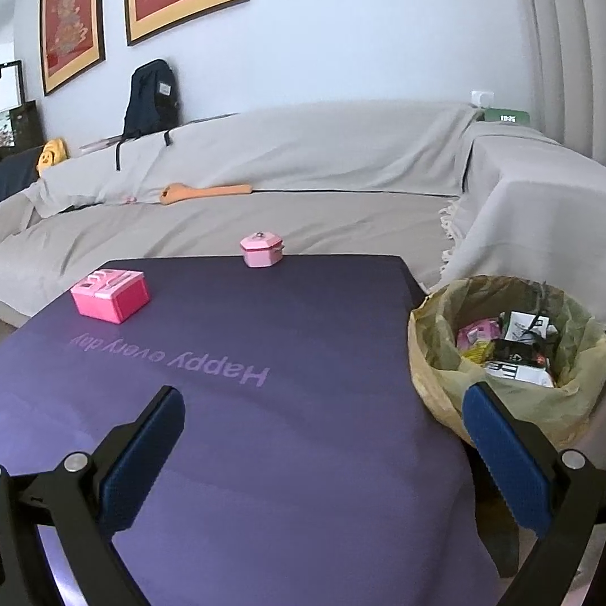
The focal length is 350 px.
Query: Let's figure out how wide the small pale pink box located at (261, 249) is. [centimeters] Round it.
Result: approx. 6 centimetres
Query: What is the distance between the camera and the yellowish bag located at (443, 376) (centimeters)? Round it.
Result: approx. 29 centimetres
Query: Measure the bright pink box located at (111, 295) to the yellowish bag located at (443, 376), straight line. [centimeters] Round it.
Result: approx. 40 centimetres
